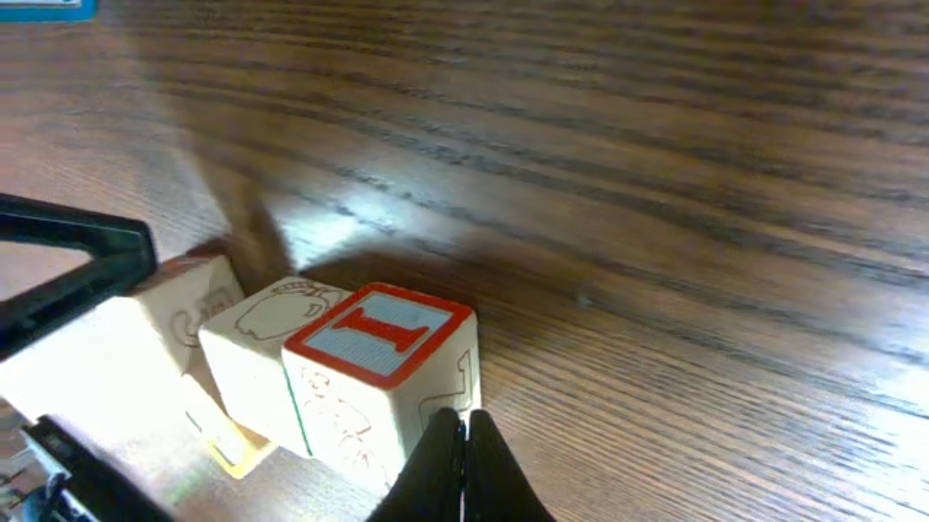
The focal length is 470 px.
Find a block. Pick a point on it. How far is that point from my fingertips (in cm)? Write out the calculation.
Where the fingertips would meet: pixel (459, 432), depth ~ 9.5 cm
Block: pixel (382, 367), depth ~ 8.8 cm
Forward = object depth - fingertip depth = 8.8 - 9.5 = -0.7 cm
Right of the fingertips ~ -1.4 cm
Down from the fingertips ~ -1.5 cm
Total distance = sqrt(forward**2 + right**2 + down**2) = sqrt((-0.7)**2 + (-1.4)**2 + (-1.5)**2) = 2.2 cm
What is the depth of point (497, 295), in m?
0.10
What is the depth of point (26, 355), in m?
0.39
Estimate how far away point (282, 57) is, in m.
0.10
